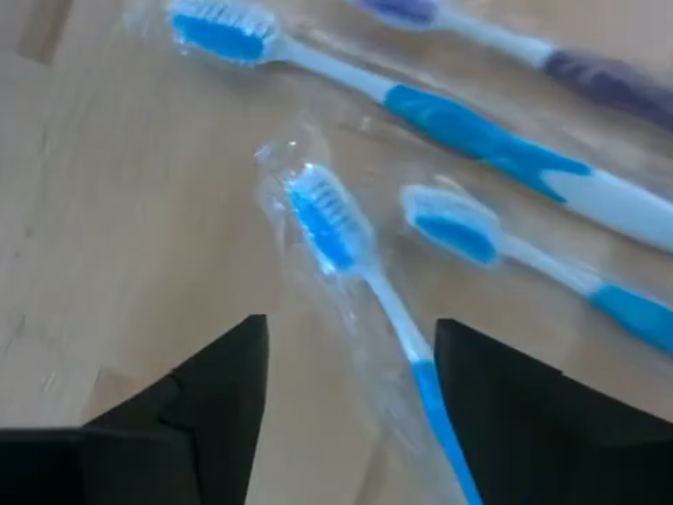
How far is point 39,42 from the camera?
15.1cm

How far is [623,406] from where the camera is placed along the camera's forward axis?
6.7 cm

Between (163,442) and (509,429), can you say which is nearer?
(163,442)

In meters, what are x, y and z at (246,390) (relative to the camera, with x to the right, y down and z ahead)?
(-0.017, 0.026, 0.084)

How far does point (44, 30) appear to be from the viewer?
5.95 inches

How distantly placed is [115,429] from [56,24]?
15.6 cm

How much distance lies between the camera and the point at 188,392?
67 mm

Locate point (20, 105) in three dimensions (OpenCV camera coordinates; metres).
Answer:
(-0.109, -0.050, 0.149)

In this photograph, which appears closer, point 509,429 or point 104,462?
point 104,462

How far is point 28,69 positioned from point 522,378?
17.7 centimetres

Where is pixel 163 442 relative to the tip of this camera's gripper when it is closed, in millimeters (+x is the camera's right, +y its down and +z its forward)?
(-23, 2, -60)

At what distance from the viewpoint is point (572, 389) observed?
0.07 metres

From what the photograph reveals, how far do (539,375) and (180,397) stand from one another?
2.25 inches

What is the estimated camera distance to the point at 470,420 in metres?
0.09

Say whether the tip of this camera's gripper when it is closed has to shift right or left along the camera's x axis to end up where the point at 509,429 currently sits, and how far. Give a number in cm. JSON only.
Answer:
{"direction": "right", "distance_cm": 2.4}

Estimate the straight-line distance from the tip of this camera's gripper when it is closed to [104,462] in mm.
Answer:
76

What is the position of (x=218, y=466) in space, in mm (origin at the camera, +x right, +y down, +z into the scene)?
(-18, 33, 69)

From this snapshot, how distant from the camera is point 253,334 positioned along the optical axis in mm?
94

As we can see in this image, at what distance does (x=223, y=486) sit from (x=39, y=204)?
12.6cm

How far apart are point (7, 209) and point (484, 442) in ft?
0.53

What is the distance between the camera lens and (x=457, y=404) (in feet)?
0.31

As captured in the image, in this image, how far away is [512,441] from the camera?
7.4cm

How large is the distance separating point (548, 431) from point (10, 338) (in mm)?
162
